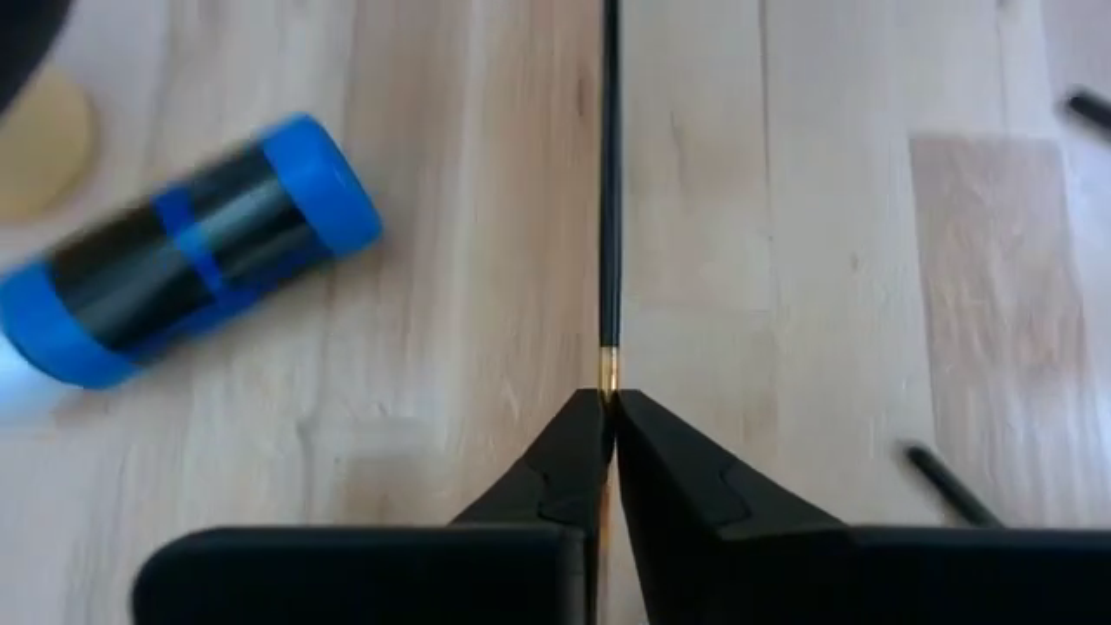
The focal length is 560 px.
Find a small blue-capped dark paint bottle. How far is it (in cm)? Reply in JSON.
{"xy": [151, 276], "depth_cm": 11.9}
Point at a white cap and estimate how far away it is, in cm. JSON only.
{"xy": [32, 393], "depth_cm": 12.4}
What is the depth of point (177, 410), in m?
0.144
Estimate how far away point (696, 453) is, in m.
0.076
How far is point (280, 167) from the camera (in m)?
0.123
